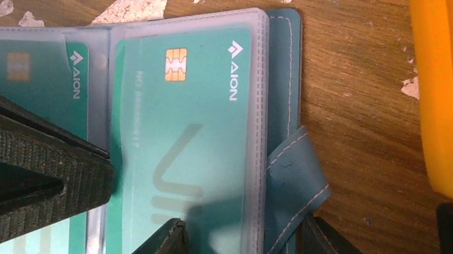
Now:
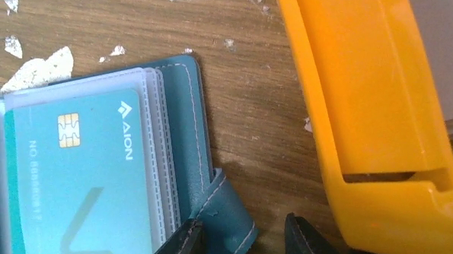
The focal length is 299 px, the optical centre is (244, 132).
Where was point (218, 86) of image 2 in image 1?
[315, 38]
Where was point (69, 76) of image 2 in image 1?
[161, 14]
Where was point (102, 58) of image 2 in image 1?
[197, 0]
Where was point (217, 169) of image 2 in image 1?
[302, 122]
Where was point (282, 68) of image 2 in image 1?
[386, 27]
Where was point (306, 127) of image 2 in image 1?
[403, 89]
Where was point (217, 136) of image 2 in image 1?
[307, 88]
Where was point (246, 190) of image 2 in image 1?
[329, 146]
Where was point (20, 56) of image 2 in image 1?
out of view
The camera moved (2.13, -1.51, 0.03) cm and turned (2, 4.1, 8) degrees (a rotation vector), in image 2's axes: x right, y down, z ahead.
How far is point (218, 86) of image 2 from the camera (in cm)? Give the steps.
In image 1: (315, 38)
Lens distortion: small
Without the rotation = (315, 38) rotated by (-2, -4.1, -8) degrees = (280, 43)
Disparity in x = 280 − 218 = 62 px
Pixels from centre = 280 − 244 = 36 px
Depth = (focal length × move right − pixels from centre × move ahead) / disparity = (299 × 2.13 − 36 × 0.03) / 62 = (636.87 − 1.08) / 62 = 635.79 / 62 = 10.3 cm
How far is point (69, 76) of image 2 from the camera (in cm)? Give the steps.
In image 1: (161, 14)
Lens distortion: small
Without the rotation = (161, 14) rotated by (-2, -4.1, -8) degrees = (123, 37)
Disparity in x = 123 − 69 = 54 px
Pixels from centre = 123 − 244 = -121 px
Depth = (focal length × move right − pixels from centre × move ahead) / disparity = (299 × 2.13 − (-121) × 0.03) / 54 = (636.87 − (-3.63)) / 54 = 640.5 / 54 = 11.9 cm
